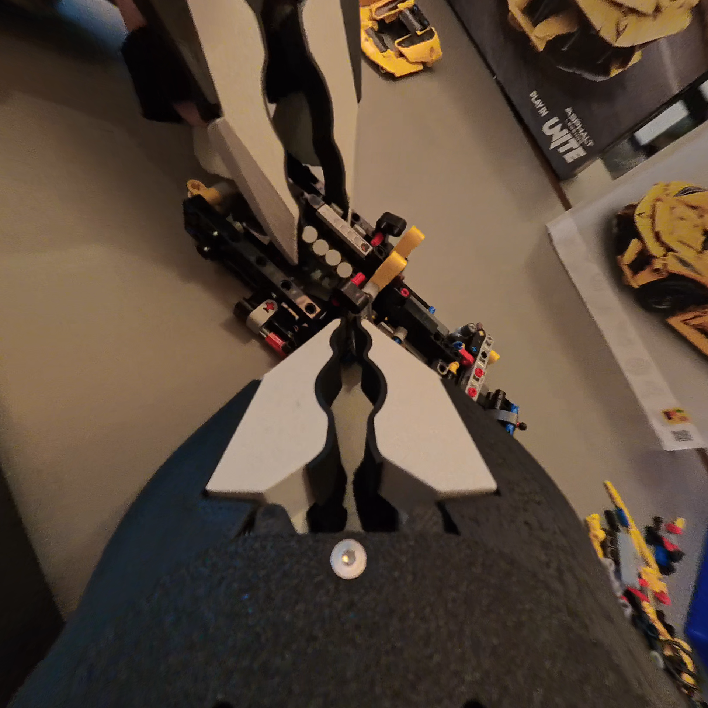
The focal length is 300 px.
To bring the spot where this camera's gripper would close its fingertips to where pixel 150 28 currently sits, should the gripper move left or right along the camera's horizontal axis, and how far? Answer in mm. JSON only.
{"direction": "left", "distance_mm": 72}

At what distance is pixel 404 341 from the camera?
0.586 feet

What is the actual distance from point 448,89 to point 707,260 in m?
0.285

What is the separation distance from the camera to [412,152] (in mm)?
261

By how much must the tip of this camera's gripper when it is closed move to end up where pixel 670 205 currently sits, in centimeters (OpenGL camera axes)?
(26.5, 10.8, -9.6)

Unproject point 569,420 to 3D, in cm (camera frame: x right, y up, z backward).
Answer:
(18.6, -5.7, -25.7)

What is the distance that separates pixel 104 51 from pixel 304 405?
237 millimetres

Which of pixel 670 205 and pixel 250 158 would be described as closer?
pixel 250 158

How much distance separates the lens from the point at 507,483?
2.57 inches

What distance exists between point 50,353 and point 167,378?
0.043m

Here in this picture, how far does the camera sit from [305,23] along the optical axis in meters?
0.122

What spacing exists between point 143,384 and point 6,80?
16.2 centimetres

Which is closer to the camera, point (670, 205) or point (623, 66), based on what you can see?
point (670, 205)

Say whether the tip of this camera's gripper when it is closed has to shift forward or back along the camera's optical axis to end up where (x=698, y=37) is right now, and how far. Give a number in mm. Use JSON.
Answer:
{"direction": "forward", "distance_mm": 99}

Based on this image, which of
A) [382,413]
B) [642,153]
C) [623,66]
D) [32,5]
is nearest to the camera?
[382,413]

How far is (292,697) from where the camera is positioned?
0.121 feet

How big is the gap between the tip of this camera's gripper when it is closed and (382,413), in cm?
7.7

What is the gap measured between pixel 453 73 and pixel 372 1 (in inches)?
4.10

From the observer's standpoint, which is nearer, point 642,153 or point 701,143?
point 701,143

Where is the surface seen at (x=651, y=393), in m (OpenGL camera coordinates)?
(0.305, -0.041, -0.305)

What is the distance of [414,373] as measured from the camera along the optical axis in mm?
98

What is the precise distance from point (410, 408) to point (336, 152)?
5.25 inches

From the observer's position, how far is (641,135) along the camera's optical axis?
0.398m

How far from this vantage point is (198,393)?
14.3 centimetres

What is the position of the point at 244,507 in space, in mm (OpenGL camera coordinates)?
(-22, -31, -61)

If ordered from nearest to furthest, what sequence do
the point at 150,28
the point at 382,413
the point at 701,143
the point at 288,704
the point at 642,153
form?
the point at 288,704 → the point at 382,413 → the point at 150,28 → the point at 701,143 → the point at 642,153

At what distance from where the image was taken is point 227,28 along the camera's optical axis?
0.342 feet
